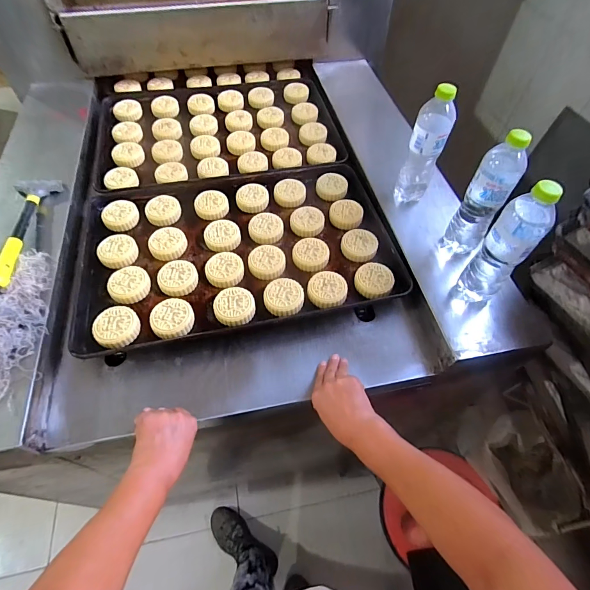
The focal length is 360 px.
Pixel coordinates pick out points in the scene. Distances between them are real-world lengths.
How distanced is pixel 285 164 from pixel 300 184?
99 mm

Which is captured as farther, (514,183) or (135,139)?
(135,139)

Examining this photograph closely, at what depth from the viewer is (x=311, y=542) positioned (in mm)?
1209

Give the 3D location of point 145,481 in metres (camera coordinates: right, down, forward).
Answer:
(-0.176, 0.219, 0.423)

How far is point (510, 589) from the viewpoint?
0.293m

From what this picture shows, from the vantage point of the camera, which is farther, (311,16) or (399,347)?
(311,16)

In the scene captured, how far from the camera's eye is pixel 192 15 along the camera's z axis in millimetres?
946

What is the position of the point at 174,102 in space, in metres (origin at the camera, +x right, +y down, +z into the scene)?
(-0.333, -0.533, 0.994)

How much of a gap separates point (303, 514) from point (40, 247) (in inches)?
44.87

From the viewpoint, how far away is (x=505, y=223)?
505 mm

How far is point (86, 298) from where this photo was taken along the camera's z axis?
651 millimetres

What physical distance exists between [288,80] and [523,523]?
1345 mm

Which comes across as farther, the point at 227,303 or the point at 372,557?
the point at 372,557

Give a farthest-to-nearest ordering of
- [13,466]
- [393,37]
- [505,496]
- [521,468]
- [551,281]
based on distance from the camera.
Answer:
[393,37]
[521,468]
[505,496]
[551,281]
[13,466]

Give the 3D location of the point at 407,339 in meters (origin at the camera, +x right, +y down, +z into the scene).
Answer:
(0.204, 0.080, 0.650)

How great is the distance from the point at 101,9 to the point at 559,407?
4.679ft

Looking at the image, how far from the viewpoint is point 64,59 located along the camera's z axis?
0.993 meters

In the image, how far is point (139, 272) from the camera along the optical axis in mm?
670

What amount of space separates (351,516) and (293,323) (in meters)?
0.915

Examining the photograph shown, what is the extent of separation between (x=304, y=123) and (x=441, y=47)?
79.3 centimetres

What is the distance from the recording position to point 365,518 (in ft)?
3.961

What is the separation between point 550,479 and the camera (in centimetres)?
92.7

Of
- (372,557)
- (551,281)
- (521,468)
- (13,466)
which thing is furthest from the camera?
(372,557)
